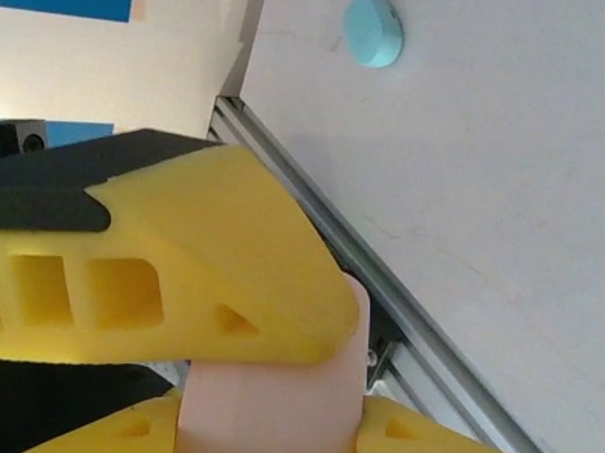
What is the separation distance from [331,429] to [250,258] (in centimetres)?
2.5

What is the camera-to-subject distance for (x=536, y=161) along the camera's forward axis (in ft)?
1.190

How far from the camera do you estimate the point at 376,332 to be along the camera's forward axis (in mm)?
493

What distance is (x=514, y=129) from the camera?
374mm

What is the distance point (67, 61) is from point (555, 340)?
54.6 centimetres

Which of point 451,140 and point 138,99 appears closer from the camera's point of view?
point 451,140

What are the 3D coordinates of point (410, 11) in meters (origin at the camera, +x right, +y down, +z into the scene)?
(0.080, -0.161, 0.448)

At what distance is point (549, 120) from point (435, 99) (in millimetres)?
94

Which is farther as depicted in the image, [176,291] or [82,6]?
[82,6]

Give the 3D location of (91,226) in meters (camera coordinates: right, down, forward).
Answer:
(-0.027, 0.000, 0.074)

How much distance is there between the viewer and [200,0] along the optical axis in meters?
0.659

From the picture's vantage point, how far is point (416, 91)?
0.445m

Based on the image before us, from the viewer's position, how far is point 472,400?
0.411m

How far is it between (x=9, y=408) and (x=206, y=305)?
7.6 centimetres

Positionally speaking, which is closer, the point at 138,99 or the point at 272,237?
the point at 272,237

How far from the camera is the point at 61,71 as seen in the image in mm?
632

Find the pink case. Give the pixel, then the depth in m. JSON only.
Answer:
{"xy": [272, 414], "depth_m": 0.080}

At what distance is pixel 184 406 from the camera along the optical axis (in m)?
0.081
